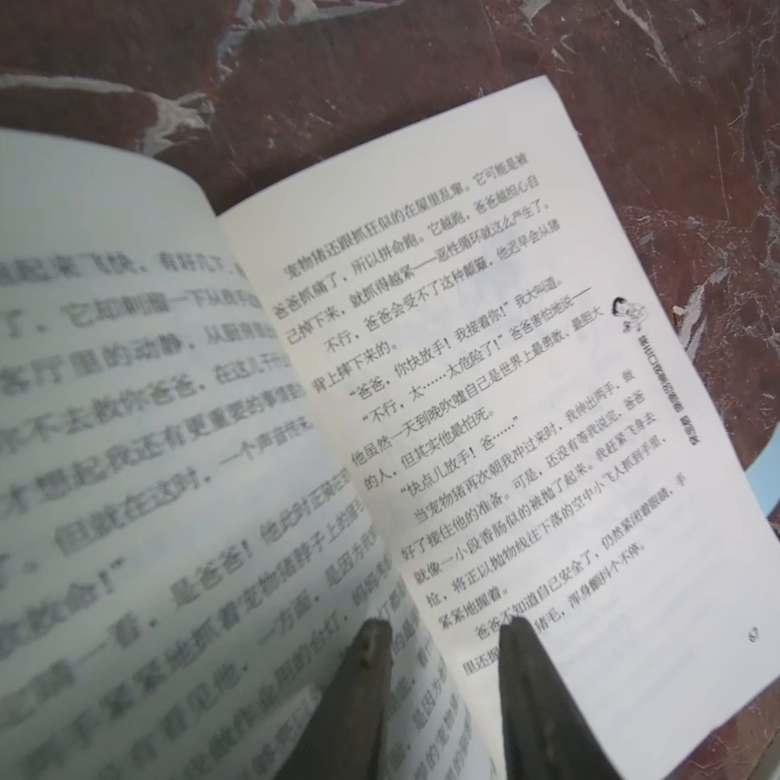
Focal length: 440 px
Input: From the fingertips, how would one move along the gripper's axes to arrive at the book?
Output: Left 54 mm, up 38 mm and forward 15 mm.
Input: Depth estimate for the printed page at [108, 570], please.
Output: ~79 mm.
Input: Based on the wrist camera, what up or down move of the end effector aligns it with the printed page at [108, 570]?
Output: Up 25 mm.
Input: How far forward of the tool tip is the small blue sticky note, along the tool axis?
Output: ~136 mm.
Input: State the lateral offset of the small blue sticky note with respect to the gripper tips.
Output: Right 184 mm.
